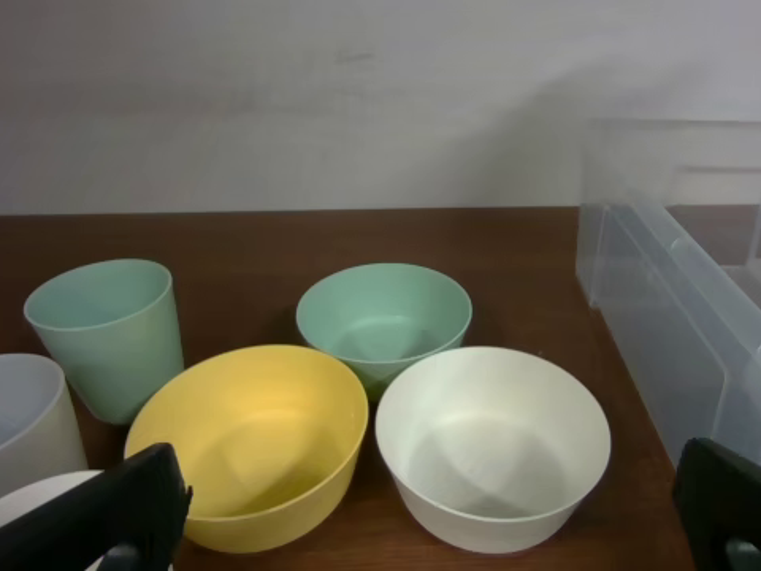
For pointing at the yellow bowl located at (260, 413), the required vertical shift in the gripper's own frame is down.
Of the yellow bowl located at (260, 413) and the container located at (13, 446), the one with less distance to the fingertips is the container.
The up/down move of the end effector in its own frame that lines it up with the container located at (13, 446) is 85 mm down.
